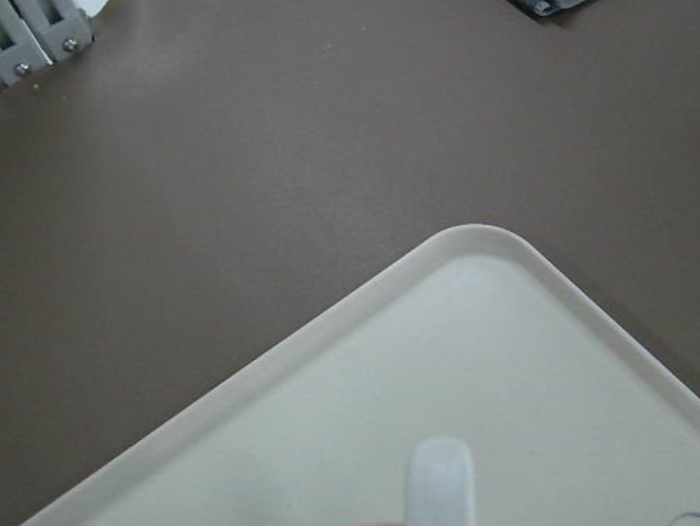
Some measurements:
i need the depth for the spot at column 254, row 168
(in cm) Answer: 37.5 centimeters
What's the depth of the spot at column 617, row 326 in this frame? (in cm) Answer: 29.2 centimeters
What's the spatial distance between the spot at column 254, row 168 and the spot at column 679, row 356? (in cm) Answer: 23.8 centimeters
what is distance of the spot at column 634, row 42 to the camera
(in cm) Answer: 39.4 centimeters
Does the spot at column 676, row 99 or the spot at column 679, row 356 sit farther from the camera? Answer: the spot at column 676, row 99
